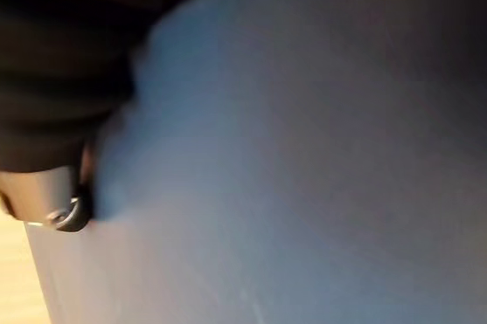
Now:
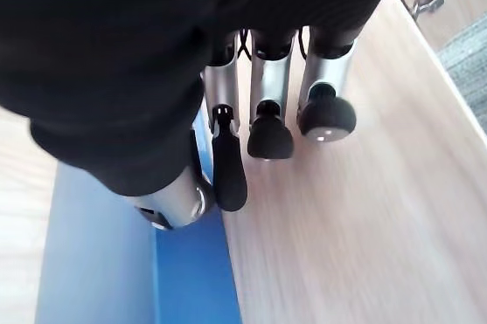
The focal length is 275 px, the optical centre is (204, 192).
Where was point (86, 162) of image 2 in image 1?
on the gripper
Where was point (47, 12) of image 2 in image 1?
on the gripper
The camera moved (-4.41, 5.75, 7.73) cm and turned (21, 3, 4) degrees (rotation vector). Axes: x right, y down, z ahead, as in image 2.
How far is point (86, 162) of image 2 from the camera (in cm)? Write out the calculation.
In image 1: it moves with the camera, so can't triangulate
Depth by eye ≈ 7.0 cm
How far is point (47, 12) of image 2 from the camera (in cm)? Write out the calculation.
In image 1: it moves with the camera, so can't triangulate
Depth by eye ≈ 4.3 cm
